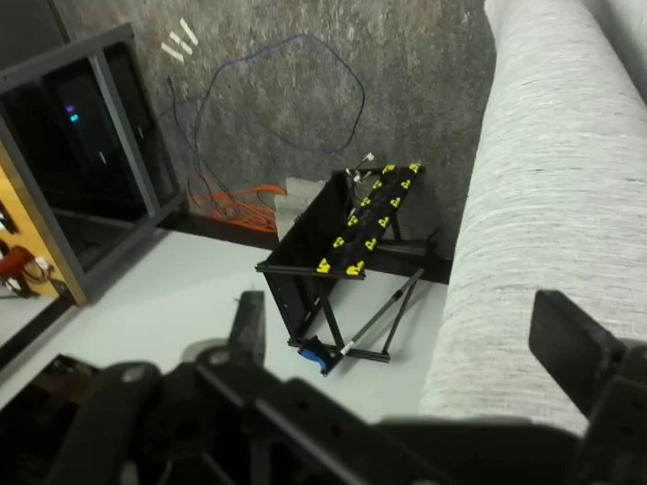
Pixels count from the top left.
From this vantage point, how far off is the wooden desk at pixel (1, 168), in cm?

Roughly 170.6 cm.

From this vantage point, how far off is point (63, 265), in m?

Roughly 1.959 m.

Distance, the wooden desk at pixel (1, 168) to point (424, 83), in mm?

Roughly 1522 mm.

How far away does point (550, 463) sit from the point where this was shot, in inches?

Roughly 3.4 in.

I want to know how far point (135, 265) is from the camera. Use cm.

Roughly 232.0 cm.

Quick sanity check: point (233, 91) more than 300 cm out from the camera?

No.

